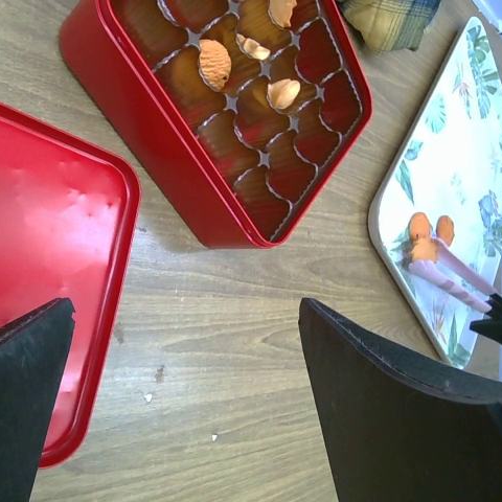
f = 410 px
- left/right distance from the fingertips to the gridded insert seen at (261, 154)
Use centimeters. Round it.
= 5 right
- From fingertips to the plaid cloth seen at (391, 25), what's the distance in centimeters? Round it. Digits only.
= 40
- What distance along the pointing axis separates the jaws from the gridded insert seen at (261, 154) in centimeters? Round it. Digits only.
= 14
